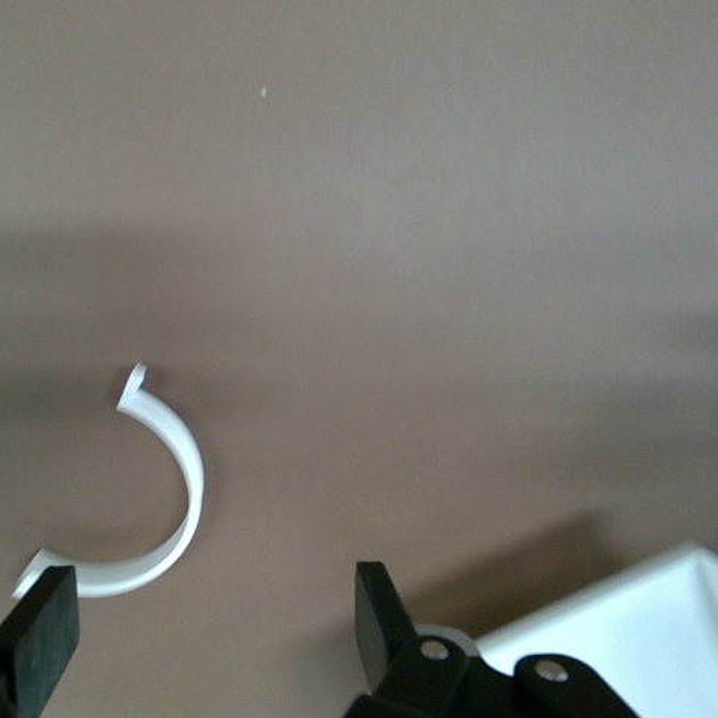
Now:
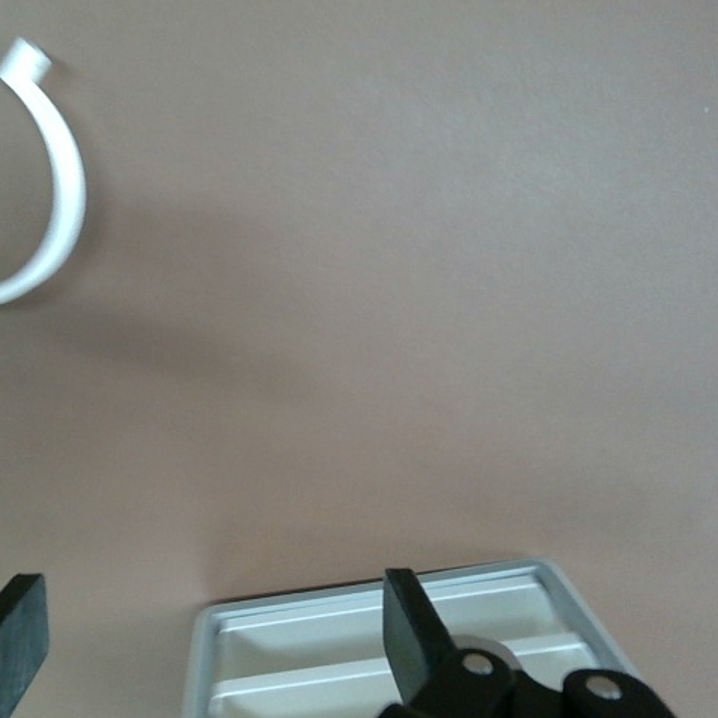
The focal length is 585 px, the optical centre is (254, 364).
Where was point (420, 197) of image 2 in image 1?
[488, 370]
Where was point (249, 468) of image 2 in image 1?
hidden
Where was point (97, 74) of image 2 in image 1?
[186, 362]
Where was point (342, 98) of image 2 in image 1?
[399, 316]
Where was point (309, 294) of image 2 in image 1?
[415, 474]
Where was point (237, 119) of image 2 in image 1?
[314, 360]
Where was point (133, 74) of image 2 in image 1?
[217, 353]
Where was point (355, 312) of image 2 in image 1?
[460, 476]
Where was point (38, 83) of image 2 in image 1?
[139, 385]
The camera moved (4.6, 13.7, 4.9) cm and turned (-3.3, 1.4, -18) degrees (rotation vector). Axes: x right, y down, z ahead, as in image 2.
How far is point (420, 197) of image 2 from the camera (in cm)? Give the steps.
Match in image 1: (488, 370)
Lens distortion: small
Corrected for the turn = (488, 370) rotated by (3.3, -1.4, 18) degrees = (463, 406)
Shift in y = 406 − 197 = 209 px
Pixels from centre = 406 − 364 = 42 px
Depth = (focal length × move down − pixels from centre × move ahead) ÷ shift = (585 × 13.7 − 42 × 4.9) ÷ 209 = (8014.5 − 205.8) ÷ 209 = 7808.7 ÷ 209 = 37.4 cm
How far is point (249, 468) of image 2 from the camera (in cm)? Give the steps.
Match in image 1: hidden, so can't triangulate
Depth by eye ≈ 44.0 cm
